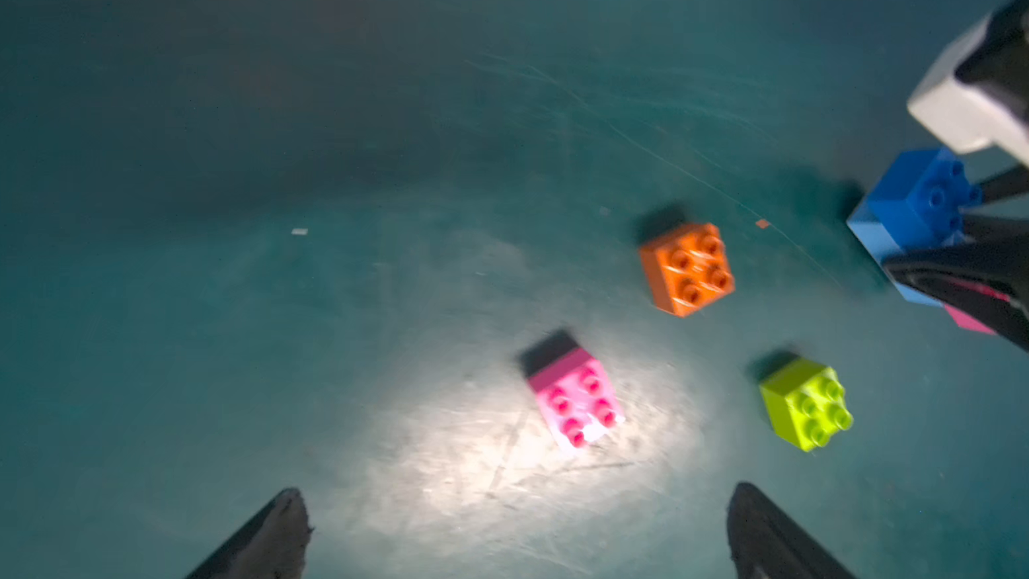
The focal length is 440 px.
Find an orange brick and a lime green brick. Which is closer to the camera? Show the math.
Orange brick: at (685, 259), depth: about 20.3 cm
Lime green brick: at (804, 394), depth: about 22.6 cm
Depths: 20.3 < 22.6
Answer: orange brick
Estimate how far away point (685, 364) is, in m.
0.229
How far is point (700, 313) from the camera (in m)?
0.229
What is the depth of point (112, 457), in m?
0.171
